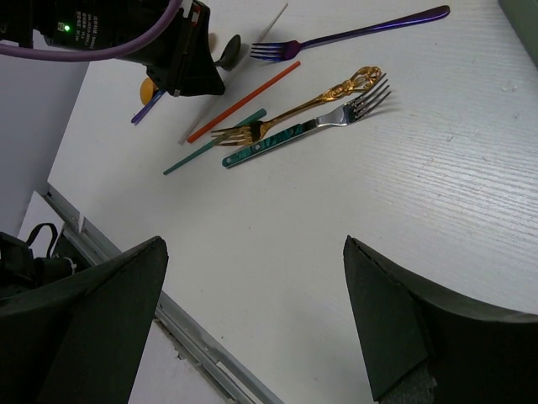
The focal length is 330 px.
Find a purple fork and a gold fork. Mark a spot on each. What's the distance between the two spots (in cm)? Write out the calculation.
Purple fork: pixel (284, 50), depth ≈ 39.2 cm
Gold fork: pixel (245, 135), depth ≈ 40.3 cm
Difference in the image plane ≈ 10.9 cm
Depth difference = 40.3 - 39.2 = 1.1 cm
Distance = √(difference in the image plane² + depth difference²) = √(10.9² + 1.1²) = 11.0 cm
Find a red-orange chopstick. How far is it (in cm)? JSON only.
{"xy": [203, 130], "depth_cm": 45.3}
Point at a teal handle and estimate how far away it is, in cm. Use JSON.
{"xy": [298, 130], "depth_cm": 35.2}
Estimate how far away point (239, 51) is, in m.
0.431
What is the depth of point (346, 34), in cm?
34.7
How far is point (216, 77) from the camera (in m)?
0.418
